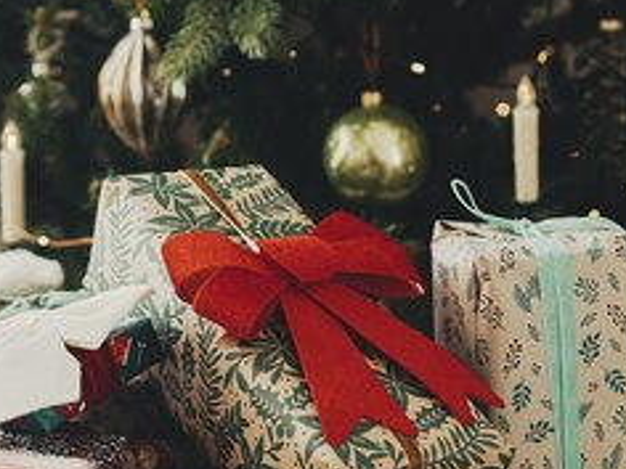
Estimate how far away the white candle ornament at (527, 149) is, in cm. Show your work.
Opposite edges: (525, 74), (525, 206)
Real size ≈ 11.2 cm
Size in pixels = 206 − 74 = 132 px
Focal length ≈ 1700 px
Depth = focal length × real size / size in pixels = 1700 × 11.2 / 132 = 144.2 cm
